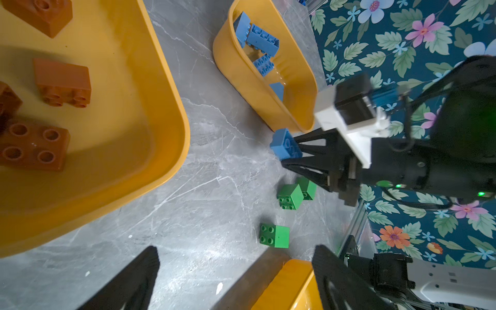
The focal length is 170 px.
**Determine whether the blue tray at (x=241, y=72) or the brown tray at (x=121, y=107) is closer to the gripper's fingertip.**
the brown tray

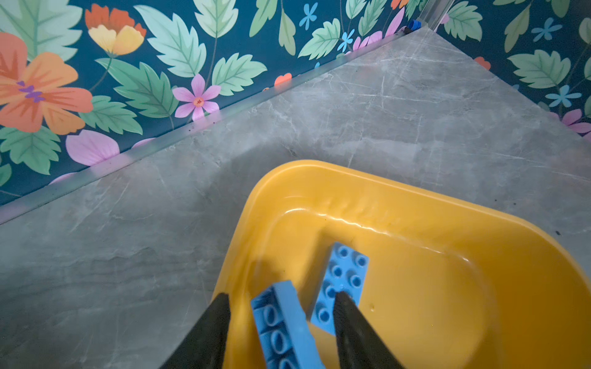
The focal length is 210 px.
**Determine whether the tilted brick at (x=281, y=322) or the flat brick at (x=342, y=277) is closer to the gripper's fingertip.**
the tilted brick

